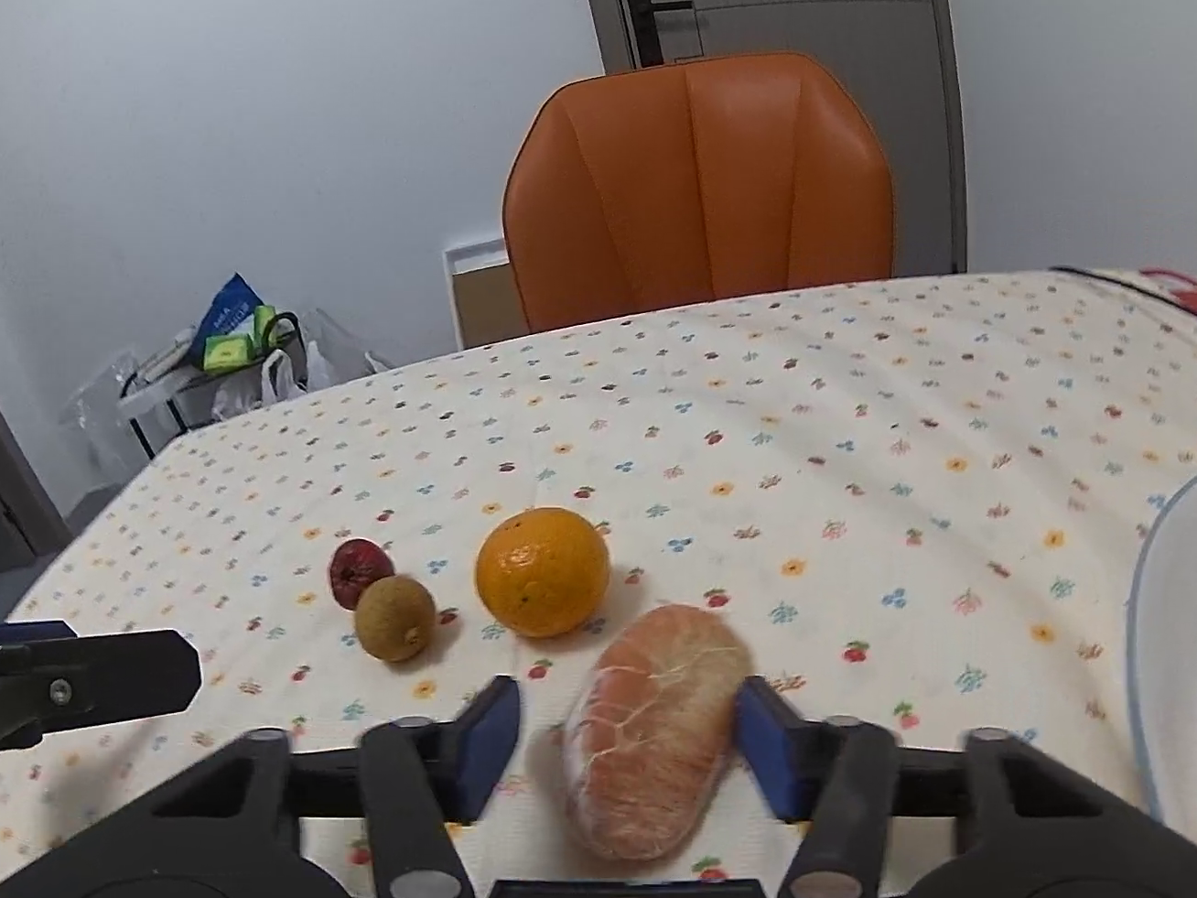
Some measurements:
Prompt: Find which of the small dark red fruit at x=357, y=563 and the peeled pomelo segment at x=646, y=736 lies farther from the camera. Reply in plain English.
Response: Seen from the camera, of the small dark red fruit at x=357, y=563 and the peeled pomelo segment at x=646, y=736 the further one is the small dark red fruit.

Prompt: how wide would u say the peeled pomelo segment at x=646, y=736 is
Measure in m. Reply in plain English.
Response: The peeled pomelo segment at x=646, y=736 is roughly 0.032 m across.

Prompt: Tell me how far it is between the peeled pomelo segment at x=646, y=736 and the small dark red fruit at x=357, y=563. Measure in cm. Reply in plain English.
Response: From the peeled pomelo segment at x=646, y=736 to the small dark red fruit at x=357, y=563 it is 14.4 cm.

